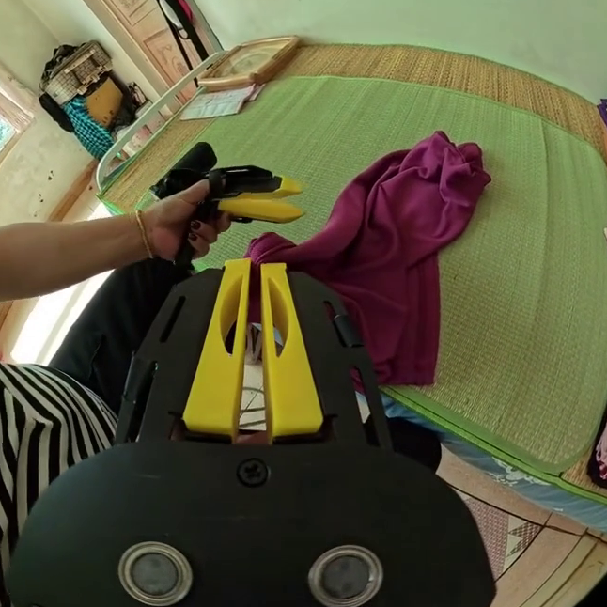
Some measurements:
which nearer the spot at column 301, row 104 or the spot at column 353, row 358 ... the spot at column 353, row 358
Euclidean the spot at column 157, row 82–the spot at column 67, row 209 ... 157.9 cm
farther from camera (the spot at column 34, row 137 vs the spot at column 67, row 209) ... the spot at column 67, row 209
